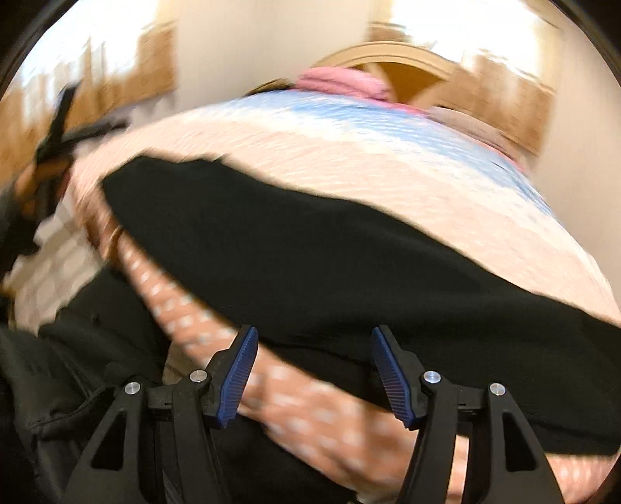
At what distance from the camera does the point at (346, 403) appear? 138 mm.
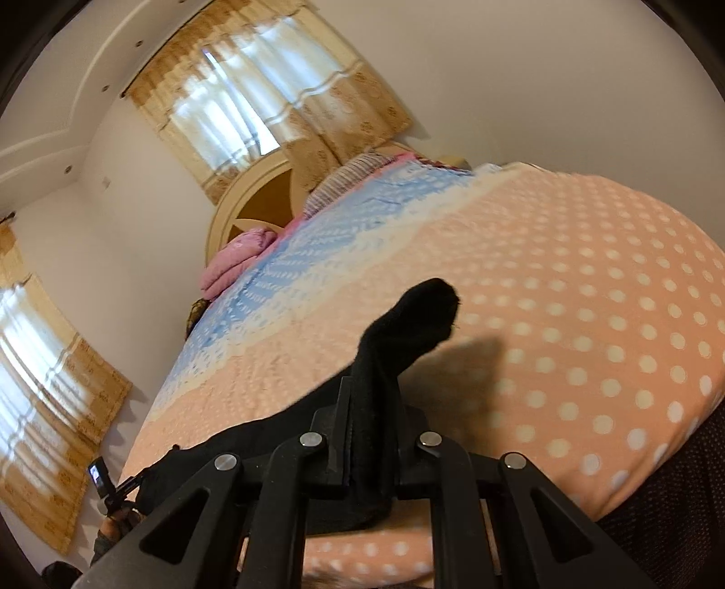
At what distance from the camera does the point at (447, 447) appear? 72 mm.
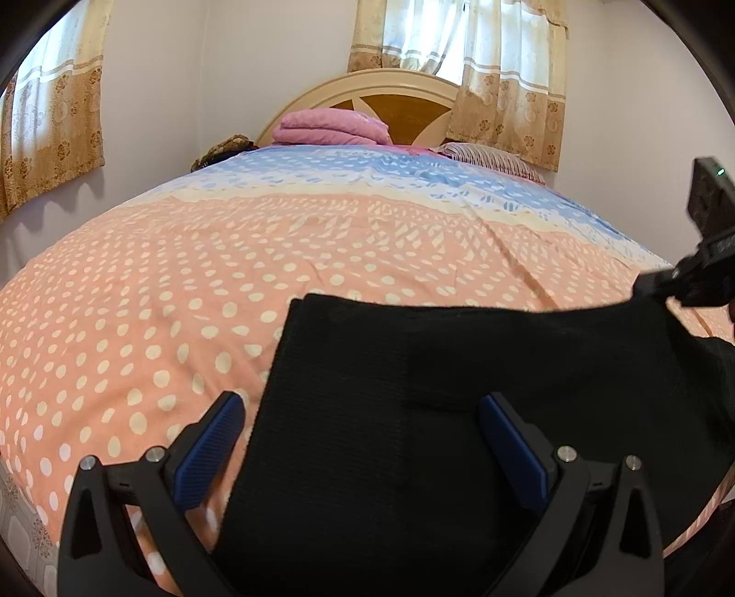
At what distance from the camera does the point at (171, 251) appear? 217 mm.
